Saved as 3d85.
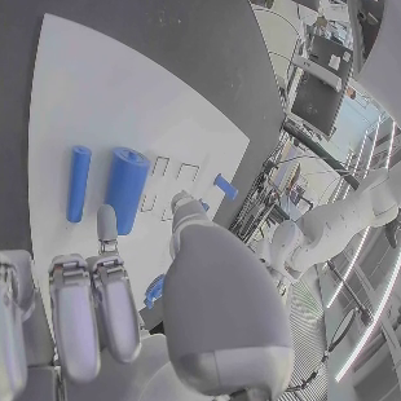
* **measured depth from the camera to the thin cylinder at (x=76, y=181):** 105 mm.
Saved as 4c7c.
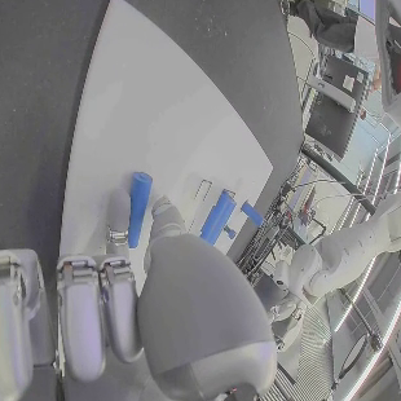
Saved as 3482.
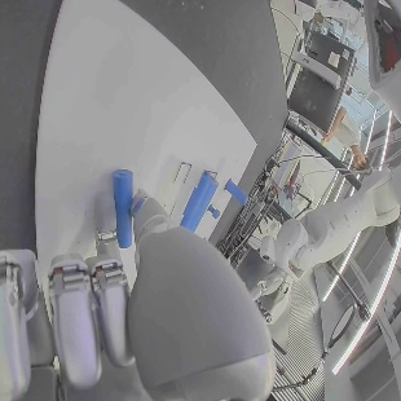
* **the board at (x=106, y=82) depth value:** 81 mm.
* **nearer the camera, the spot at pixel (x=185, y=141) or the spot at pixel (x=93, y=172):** The spot at pixel (x=93, y=172).
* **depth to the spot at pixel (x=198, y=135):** 180 mm.
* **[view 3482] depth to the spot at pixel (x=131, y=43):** 82 mm.
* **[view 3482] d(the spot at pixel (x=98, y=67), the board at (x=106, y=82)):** 8 mm.
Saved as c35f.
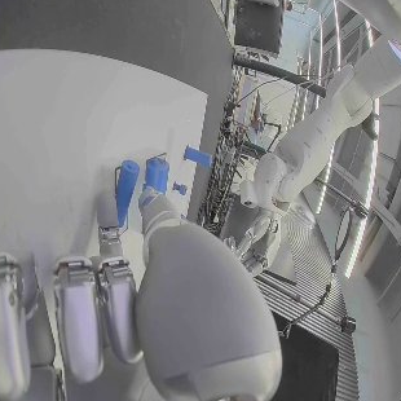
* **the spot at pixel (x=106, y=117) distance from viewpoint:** 112 mm.
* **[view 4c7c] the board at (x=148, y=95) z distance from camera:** 100 mm.
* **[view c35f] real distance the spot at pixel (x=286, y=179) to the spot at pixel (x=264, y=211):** 85 mm.
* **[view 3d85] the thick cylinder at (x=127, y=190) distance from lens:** 129 mm.
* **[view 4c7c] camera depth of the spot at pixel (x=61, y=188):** 84 mm.
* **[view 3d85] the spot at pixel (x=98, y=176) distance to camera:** 133 mm.
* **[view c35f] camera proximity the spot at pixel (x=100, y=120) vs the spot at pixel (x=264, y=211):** The spot at pixel (x=100, y=120).
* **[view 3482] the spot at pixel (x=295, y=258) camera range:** 397 mm.
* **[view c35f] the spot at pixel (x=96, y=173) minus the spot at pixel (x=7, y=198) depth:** 63 mm.
